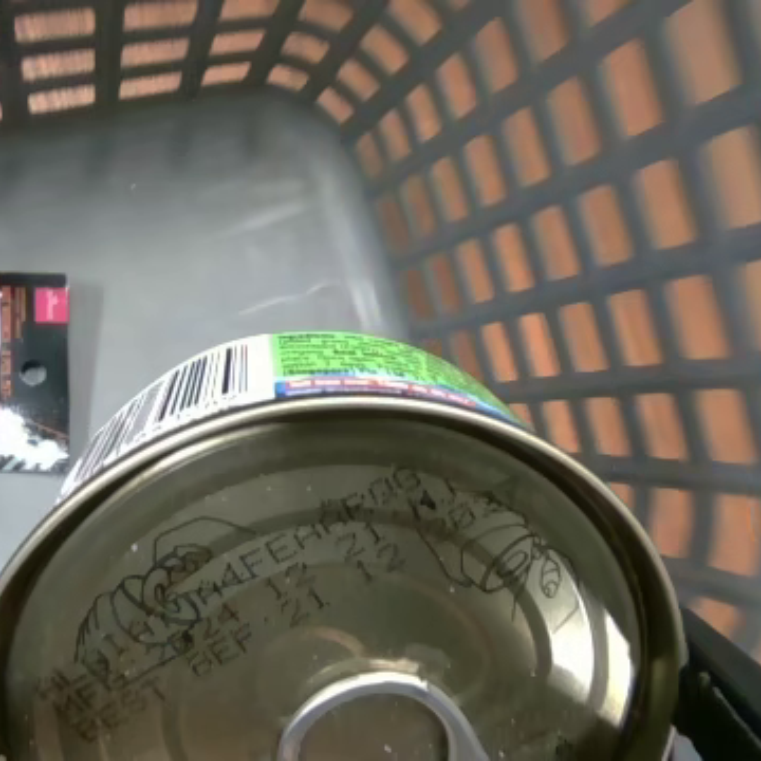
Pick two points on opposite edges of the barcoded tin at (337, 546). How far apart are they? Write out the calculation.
Real size ≈ 6.1 cm
Opposite edges: (24, 546), (650, 546)
Apparent size = 650 - 24 = 626 px
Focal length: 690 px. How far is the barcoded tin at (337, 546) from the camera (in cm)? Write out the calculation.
Distance from the camera = focal length × real size / apparent size = 690 × 6.1 / 626 = 6.7 cm
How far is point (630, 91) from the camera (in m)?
0.204
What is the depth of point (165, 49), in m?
0.273
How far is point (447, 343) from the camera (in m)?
0.318
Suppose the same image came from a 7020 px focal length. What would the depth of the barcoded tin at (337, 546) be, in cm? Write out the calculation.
Distance from the camera = focal length × real size / apparent size = 7020 × 6.1 / 626 = 68.4 cm
